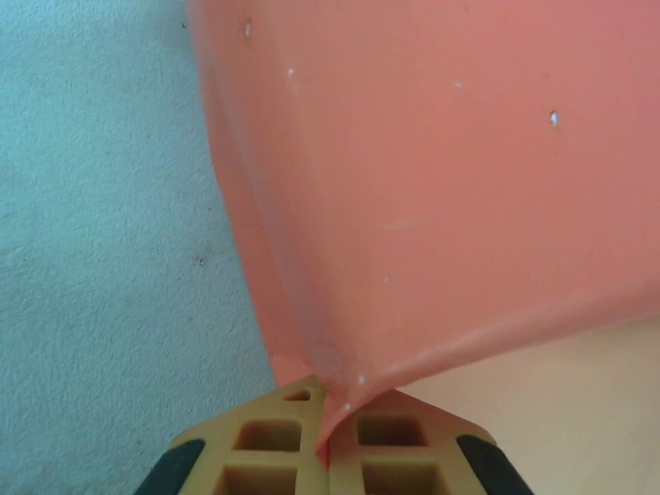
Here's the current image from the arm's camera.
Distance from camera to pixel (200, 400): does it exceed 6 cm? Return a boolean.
true
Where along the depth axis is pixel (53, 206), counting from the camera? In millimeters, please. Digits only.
112
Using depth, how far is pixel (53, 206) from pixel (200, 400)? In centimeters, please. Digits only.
6.8
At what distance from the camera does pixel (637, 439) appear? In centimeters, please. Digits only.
12.1
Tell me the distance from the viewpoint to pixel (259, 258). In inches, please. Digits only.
4.5
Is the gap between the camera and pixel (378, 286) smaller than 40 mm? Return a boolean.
false
